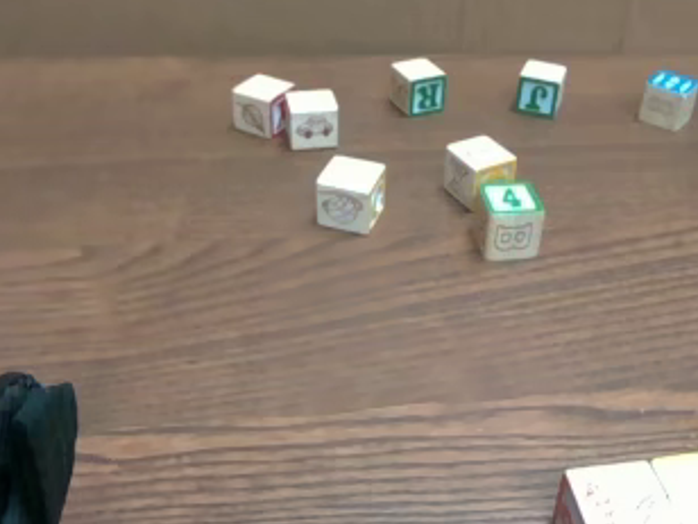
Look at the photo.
From the image, the width of the white cube seen at (354, 178) is estimated at 3.5 centimetres.
The camera sees the white cube seen at (354, 178) at a depth of 39.9 centimetres.
